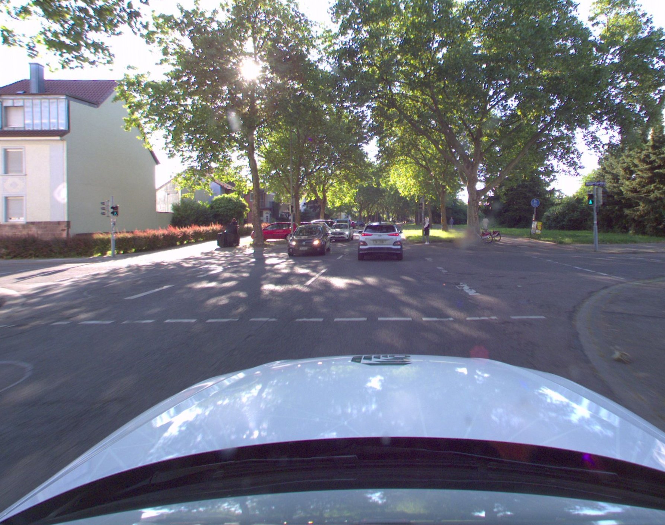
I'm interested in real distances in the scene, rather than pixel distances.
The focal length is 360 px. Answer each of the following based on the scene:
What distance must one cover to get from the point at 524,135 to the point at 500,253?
1507 centimetres

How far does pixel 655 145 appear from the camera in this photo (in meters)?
24.1

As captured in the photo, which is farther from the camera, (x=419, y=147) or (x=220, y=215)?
(x=220, y=215)

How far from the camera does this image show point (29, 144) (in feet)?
81.1

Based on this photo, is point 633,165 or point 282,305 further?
point 633,165

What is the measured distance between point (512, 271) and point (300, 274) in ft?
21.2

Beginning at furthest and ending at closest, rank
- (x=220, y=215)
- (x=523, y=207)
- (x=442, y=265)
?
(x=523, y=207) > (x=220, y=215) > (x=442, y=265)

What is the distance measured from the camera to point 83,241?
21.4 metres

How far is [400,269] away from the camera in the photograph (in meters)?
11.8

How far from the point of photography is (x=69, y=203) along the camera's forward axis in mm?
25212

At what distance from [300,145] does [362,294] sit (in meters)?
31.0

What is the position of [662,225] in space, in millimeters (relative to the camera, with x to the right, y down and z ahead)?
(23885, -2472, 23307)

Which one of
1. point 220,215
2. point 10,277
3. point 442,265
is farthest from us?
point 220,215

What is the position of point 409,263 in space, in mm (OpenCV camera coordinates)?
(2910, 13, 13233)

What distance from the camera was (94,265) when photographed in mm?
17249

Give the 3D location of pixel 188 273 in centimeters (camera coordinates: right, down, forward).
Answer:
(-455, 29, 1252)

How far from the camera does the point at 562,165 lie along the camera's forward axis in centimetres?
2332

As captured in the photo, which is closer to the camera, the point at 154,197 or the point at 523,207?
the point at 154,197

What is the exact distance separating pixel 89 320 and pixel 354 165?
36590 mm

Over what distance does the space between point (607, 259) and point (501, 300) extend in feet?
33.0

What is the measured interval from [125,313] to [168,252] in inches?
662

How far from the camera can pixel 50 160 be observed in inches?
973

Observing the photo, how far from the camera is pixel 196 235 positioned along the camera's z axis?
2889 cm
